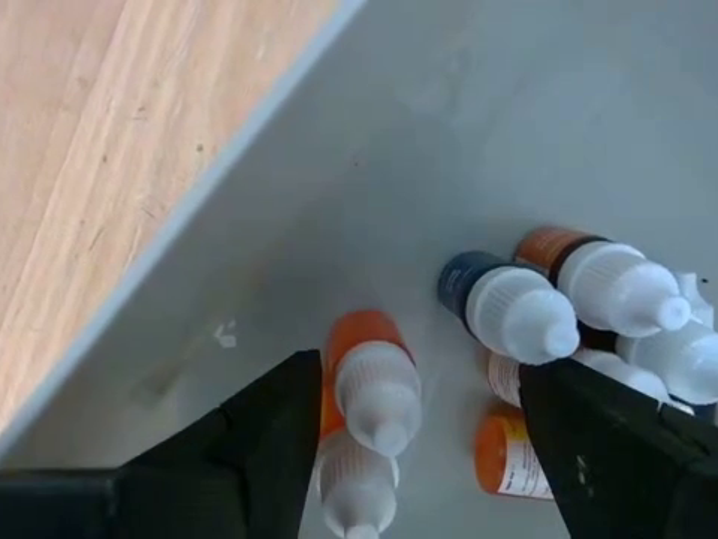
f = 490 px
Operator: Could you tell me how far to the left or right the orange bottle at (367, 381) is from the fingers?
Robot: Left: 1.1 centimetres.
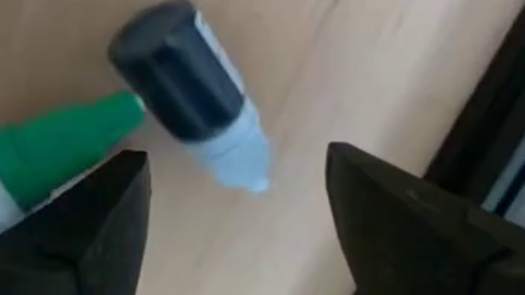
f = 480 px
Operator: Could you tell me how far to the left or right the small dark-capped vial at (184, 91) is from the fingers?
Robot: Left: 1.2 centimetres.
